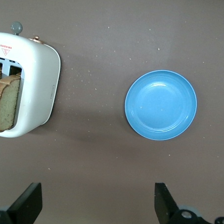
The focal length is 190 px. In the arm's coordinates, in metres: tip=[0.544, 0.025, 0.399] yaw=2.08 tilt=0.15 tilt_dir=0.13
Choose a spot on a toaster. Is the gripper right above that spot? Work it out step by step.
Toaster: at (37, 85)
Spot straight below the gripper: (115, 104)
Error right in the picture ≈ -0.162 m
Error up in the picture ≈ 0.067 m
Picture right, in the arm's axes = (cos(yaw), sin(yaw)) = (cos(2.08), sin(2.08)) = (-0.487, 0.873)
Picture up, in the arm's axes = (-sin(yaw), cos(yaw)) = (-0.873, -0.487)
Move = error right · picture right + error up · picture up = -0.162 · (-0.487, 0.873) + 0.067 · (-0.873, -0.487) = (0.020, -0.174) m
Goal = tip + move = (0.544, 0.025) + (0.020, -0.174) = (0.564, -0.149) m
Length of the move = √(0.020² + (-0.174)²) = 0.175 m
Lined up (within 0.02 m)? 0.175 ≥ 0.02, so no
